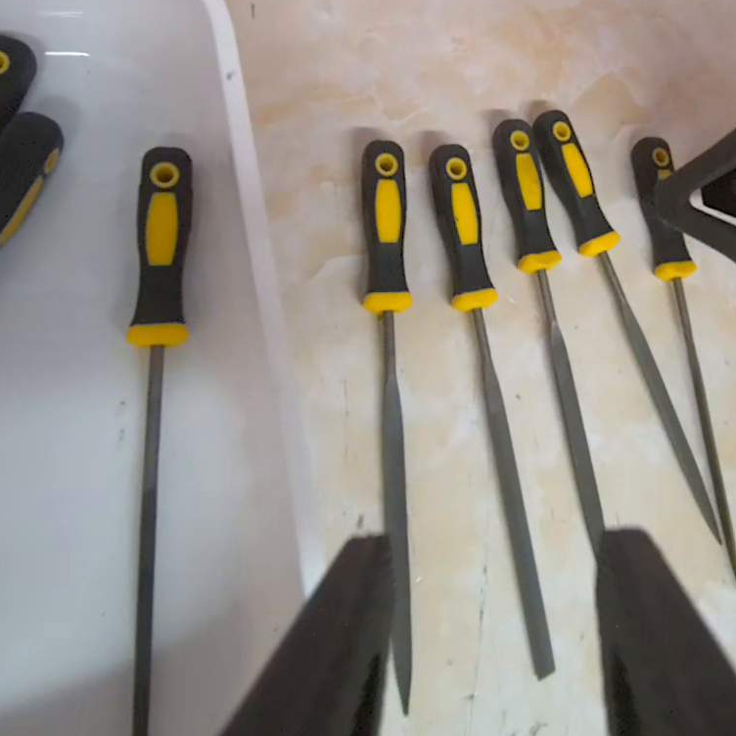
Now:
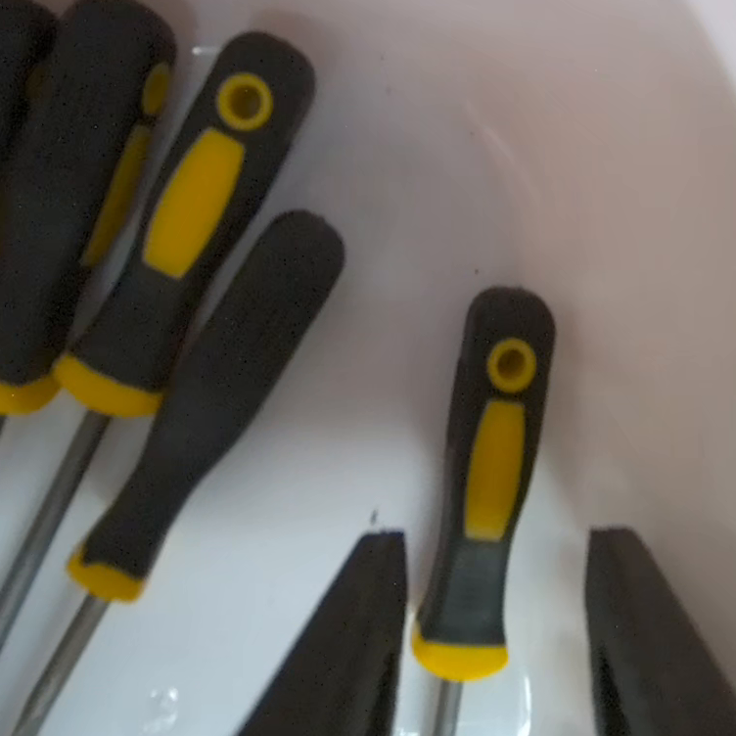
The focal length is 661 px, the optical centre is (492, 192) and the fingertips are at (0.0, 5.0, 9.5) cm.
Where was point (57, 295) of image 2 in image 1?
out of view
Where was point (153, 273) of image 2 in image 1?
out of view
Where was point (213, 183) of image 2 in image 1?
out of view
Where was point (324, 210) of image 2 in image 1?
[48, 113]
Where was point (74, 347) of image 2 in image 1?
out of view
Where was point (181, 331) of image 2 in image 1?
out of view
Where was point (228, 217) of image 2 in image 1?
out of view
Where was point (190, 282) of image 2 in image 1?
out of view
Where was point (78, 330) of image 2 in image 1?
out of view
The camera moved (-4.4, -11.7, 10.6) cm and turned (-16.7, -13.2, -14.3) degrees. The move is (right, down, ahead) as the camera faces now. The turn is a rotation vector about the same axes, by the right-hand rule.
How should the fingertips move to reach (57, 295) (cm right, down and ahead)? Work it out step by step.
Match in image 1: out of view, so can't triangulate
Depth ≈ 10.0 cm
Right of the camera = (x − centre x) × depth / focal length = (57 − 492) × 10.0 / 661 = -6.6 cm
Down from the camera = (y − centre y) × depth / focal length = (295 − 192) × 10.0 / 661 = 1.6 cm
From the fingertips = (right, down, depth) − fingertips = (-6.6, 1.6, 10.0) − (0.0, 5.0, 9.5) = (-6.6, -3.4, 0.5) cm
If I closed now, would that point be between the fingertips? no
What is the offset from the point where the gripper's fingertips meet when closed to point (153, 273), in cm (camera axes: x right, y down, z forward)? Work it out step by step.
Match in image 1: out of view, so can't triangulate
Depth ≈ 10.0 cm
Right of the camera = (x − centre x) × depth / focal length = (153 − 492) × 10.0 / 661 = -5.1 cm
Down from the camera = (y − centre y) × depth / focal length = (273 − 192) × 10.0 / 661 = 1.2 cm
From the fingertips = (right, down, depth) − fingertips = (-5.1, 1.2, 10.0) − (0.0, 5.0, 9.5) = (-5.1, -3.8, 0.5) cm
If I closed now, would that point be between the fingertips? no
